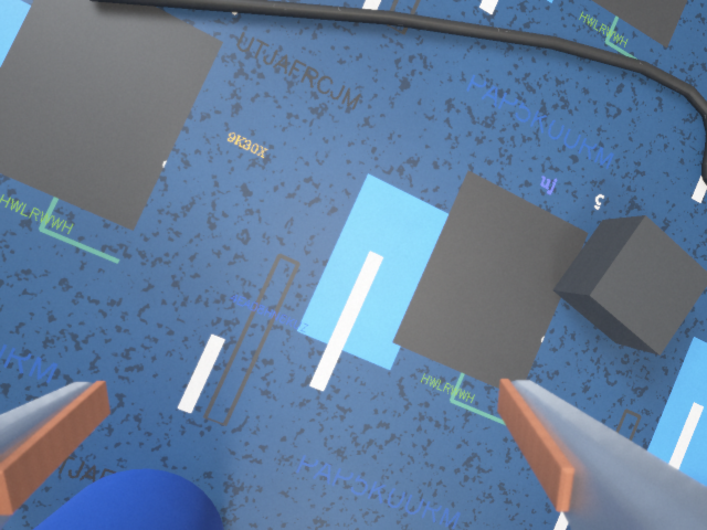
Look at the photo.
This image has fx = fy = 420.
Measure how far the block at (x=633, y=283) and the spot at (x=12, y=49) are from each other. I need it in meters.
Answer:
It's about 0.229 meters.
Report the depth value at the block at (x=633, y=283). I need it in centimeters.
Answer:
The camera is 15.4 centimeters from the block at (x=633, y=283).
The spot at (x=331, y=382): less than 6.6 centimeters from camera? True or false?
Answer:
false
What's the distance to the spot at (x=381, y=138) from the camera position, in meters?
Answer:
0.159 meters, roughly.
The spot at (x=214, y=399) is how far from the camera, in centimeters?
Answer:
Around 15.2 centimeters.
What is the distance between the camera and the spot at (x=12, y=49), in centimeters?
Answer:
Looks like 13.8 centimeters.
